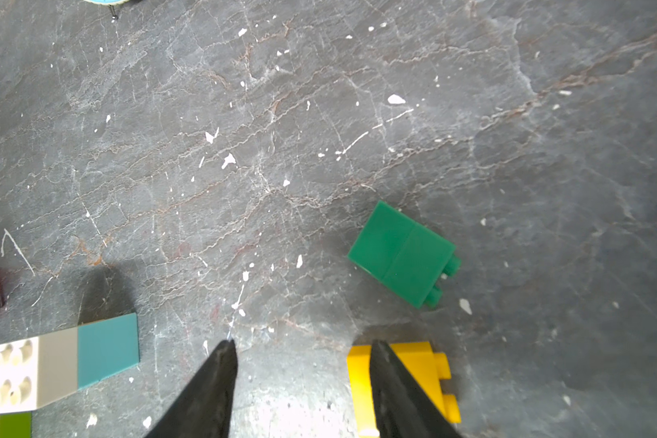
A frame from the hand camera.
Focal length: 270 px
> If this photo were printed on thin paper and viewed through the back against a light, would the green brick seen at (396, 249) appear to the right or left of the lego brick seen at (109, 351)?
left
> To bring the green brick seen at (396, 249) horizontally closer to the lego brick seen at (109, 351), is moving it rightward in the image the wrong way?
yes
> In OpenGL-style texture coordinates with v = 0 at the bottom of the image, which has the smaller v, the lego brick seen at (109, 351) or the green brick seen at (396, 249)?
the lego brick
